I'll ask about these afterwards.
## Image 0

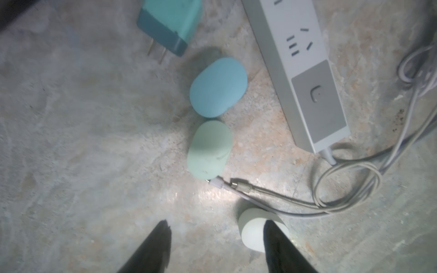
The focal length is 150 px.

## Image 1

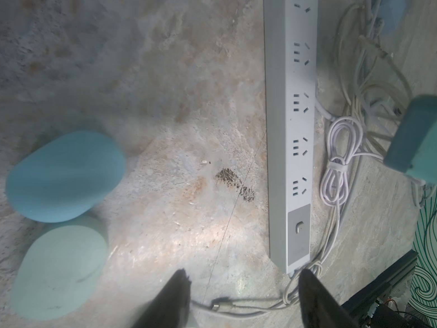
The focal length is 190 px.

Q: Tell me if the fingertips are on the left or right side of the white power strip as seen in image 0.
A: left
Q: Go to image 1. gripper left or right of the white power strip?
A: left
